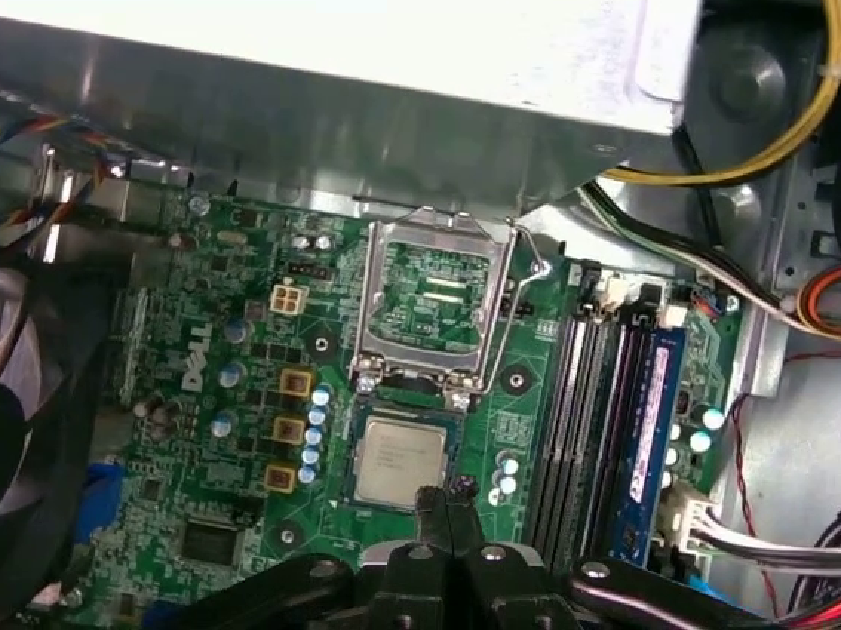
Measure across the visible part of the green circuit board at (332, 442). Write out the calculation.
Physical size ~ 15.8 cm
Edge pixels: (124, 405), (530, 478)
Size in the image = sqrt((530 - 124)**2 + (478 - 405)**2) = 413 px
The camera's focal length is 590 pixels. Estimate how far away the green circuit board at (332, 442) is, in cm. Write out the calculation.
Depth = focal length * physical size / size in the image = 590 * 15.8 / 413 = 22.6 cm
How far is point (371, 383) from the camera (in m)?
0.22
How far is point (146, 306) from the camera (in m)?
0.23
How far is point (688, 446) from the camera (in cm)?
22.0
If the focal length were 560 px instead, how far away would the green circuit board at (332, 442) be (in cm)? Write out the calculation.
Depth = focal length * physical size / size in the image = 560 * 15.8 / 413 = 21.4 cm
